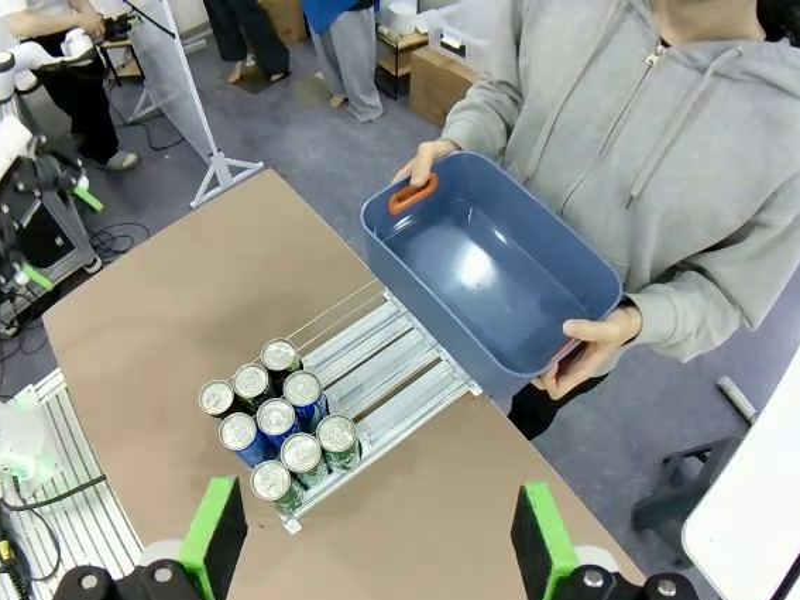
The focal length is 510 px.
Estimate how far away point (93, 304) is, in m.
0.916
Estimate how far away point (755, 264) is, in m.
0.476
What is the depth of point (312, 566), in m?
0.702
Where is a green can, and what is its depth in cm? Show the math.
Pixel: (337, 436)
Endpoints: (322, 450), (355, 435)
Size in the image = sqrt((355 - 322)**2 + (450 - 435)**2) = 36 px
True size ~ 4.7 cm
Depth = focal length * true size / size in the image = 510 * 4.7 / 36 = 66.6 cm
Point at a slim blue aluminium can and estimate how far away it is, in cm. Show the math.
Pixel: (275, 417)
Endpoints: (262, 404), (290, 434)
Size in the image = sqrt((290 - 262)**2 + (434 - 404)**2) = 41 px
True size ~ 5.5 cm
Depth = focal length * true size / size in the image = 510 * 5.5 / 41 = 68.4 cm
